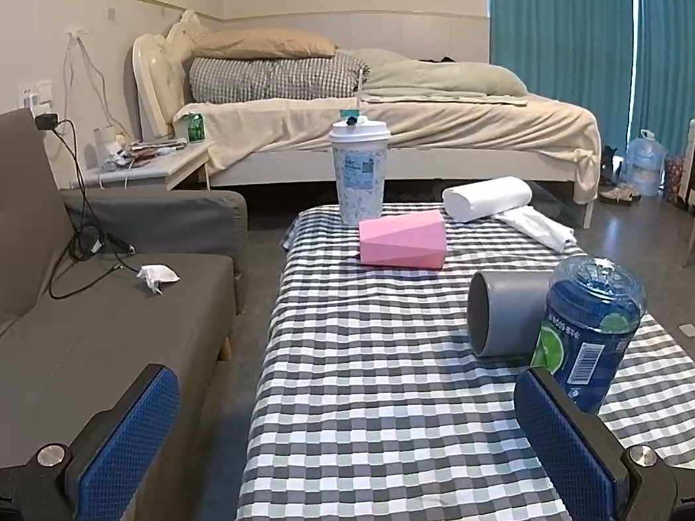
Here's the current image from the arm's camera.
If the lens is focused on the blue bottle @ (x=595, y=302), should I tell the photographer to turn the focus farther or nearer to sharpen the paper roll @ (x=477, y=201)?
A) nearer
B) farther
B
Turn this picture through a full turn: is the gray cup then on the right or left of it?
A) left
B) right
B
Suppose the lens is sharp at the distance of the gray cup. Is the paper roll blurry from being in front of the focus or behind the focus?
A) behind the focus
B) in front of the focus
A
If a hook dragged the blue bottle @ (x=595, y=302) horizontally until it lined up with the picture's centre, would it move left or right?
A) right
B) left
B
